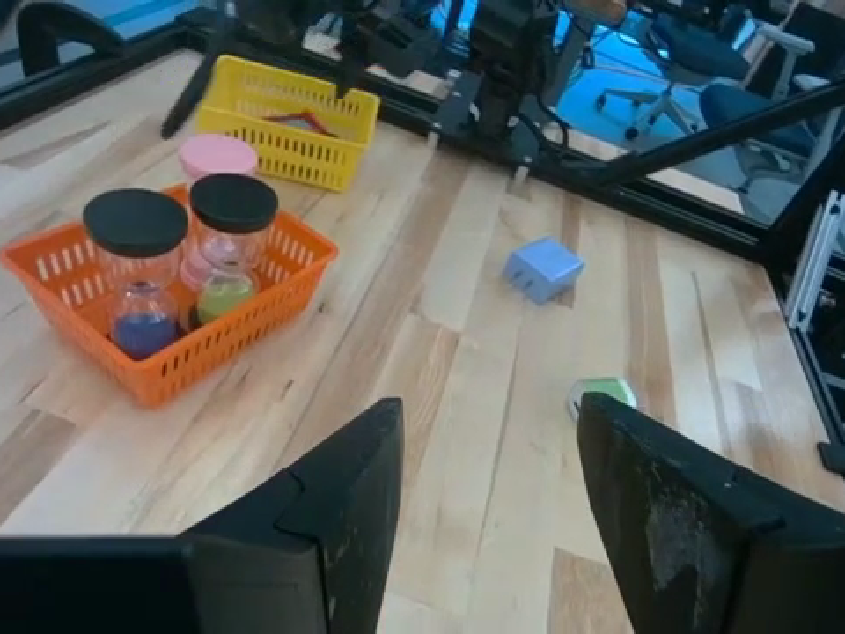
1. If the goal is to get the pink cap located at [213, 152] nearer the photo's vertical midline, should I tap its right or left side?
left
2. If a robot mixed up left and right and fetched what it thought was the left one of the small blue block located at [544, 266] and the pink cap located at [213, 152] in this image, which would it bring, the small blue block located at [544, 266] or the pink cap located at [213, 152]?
the small blue block
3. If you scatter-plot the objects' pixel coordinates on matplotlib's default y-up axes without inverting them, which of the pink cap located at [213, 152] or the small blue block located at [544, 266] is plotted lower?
the pink cap
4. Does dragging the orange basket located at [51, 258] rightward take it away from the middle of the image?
no
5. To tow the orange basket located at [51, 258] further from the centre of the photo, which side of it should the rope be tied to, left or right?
left
